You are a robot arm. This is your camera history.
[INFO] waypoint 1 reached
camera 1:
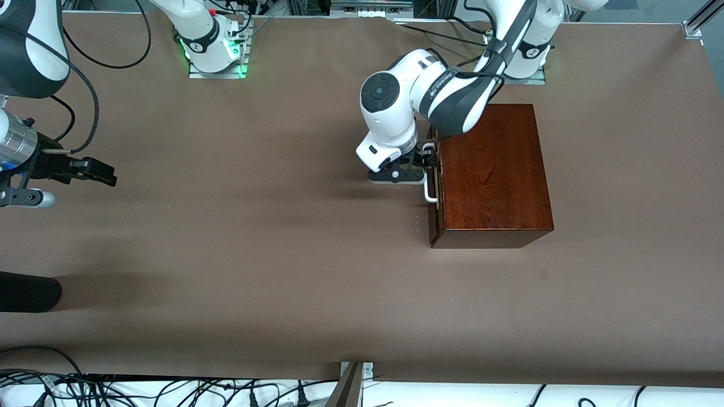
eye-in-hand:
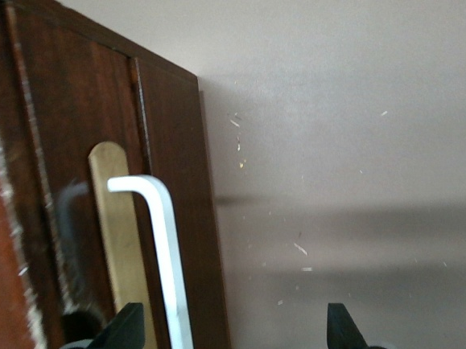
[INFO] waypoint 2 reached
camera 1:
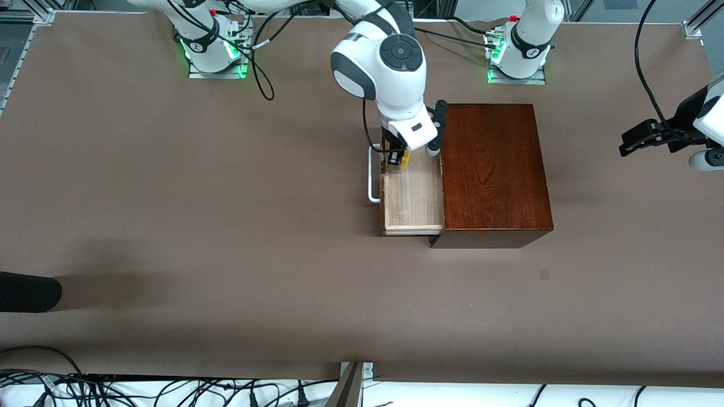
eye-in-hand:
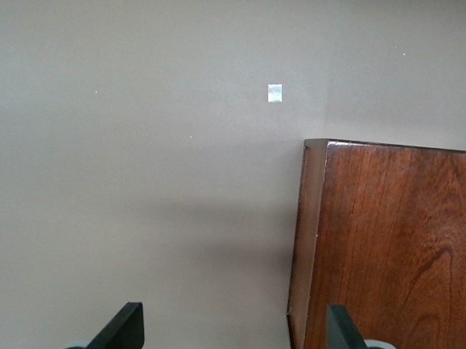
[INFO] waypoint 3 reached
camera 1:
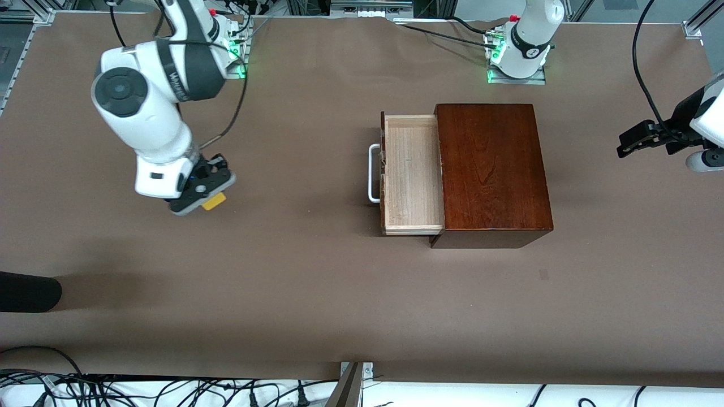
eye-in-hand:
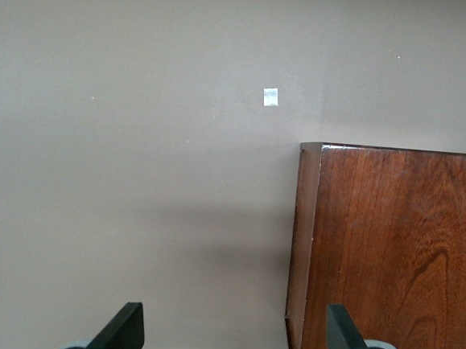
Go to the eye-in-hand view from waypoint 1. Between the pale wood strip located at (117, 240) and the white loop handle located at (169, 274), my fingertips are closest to the white loop handle.
